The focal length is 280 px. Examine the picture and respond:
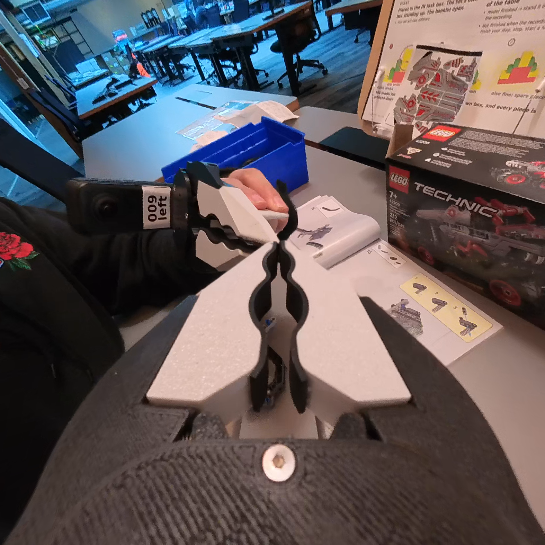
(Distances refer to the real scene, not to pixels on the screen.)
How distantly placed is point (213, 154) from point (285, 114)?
34.0 centimetres

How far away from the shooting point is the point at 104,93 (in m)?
2.75

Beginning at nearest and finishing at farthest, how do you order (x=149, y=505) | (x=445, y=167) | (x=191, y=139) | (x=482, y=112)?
(x=149, y=505) → (x=445, y=167) → (x=482, y=112) → (x=191, y=139)

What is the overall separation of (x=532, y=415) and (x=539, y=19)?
390 mm

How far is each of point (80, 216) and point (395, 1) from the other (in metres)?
0.52

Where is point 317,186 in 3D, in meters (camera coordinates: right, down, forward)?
(0.098, -0.187, 0.589)

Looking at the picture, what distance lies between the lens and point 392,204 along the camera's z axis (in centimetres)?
36.5

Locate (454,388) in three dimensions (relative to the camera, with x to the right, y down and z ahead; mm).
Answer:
(43, 27, 66)

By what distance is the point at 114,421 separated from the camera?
6.1 centimetres

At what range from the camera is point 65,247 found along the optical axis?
39.8 centimetres

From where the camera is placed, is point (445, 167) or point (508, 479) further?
point (445, 167)

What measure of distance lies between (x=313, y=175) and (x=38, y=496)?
0.64m

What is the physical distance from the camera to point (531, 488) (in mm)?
215

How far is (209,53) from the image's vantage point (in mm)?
3909

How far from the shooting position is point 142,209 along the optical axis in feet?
0.82

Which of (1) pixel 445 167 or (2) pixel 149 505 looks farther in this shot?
(1) pixel 445 167

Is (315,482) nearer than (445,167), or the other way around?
(315,482)

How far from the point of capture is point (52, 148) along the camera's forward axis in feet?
14.90

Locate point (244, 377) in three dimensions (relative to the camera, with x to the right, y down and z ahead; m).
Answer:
(-0.007, 0.026, 0.069)

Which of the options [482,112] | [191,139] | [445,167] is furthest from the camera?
[191,139]

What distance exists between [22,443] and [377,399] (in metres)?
0.35

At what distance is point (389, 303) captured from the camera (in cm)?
35.5

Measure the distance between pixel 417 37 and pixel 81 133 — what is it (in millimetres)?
3375
